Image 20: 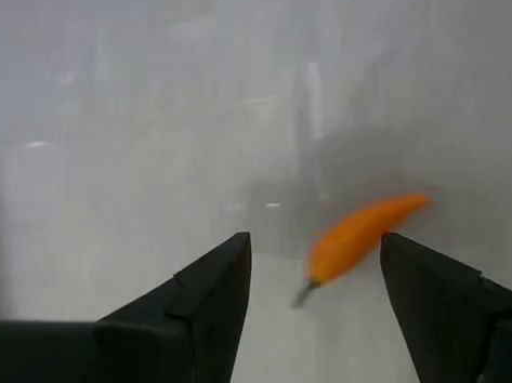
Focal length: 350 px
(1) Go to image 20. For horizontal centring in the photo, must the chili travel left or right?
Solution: Left.
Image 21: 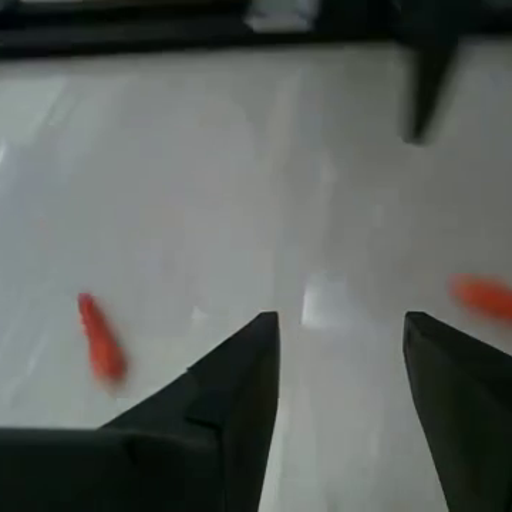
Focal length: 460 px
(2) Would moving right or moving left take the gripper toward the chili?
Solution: Left.
